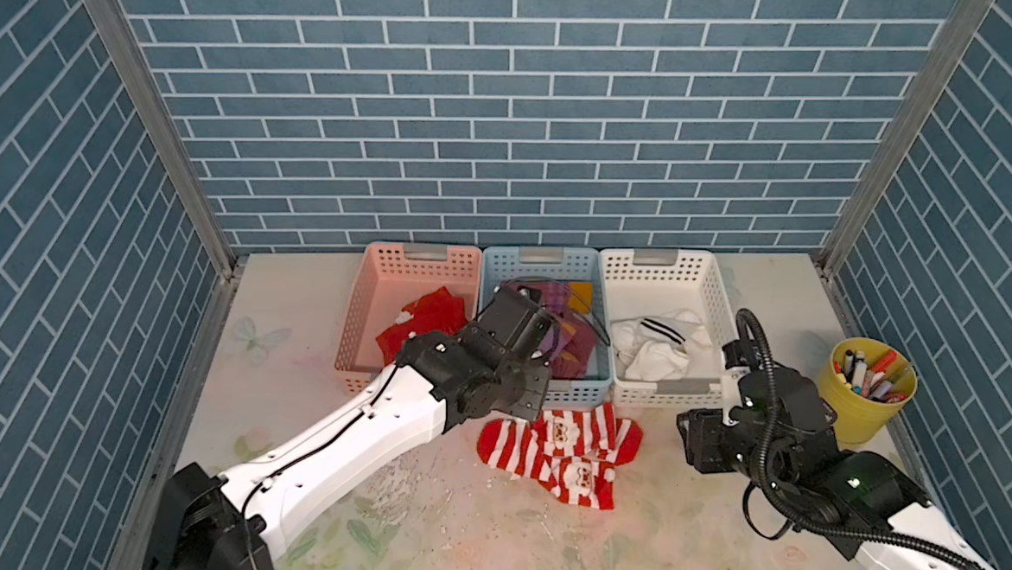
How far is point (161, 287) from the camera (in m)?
1.05
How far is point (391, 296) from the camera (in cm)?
117.2
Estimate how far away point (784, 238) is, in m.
1.24
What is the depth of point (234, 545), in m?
0.42
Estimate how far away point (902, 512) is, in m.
0.52
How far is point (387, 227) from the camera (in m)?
1.22
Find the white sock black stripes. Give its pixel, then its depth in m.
(661, 352), 1.005 m
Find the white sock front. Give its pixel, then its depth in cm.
(679, 327), 107.3 cm
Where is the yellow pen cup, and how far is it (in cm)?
(868, 381), 92.4 cm
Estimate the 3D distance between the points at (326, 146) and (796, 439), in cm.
84.7
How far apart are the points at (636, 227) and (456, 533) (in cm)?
65.6
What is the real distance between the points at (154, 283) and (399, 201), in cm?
42.8
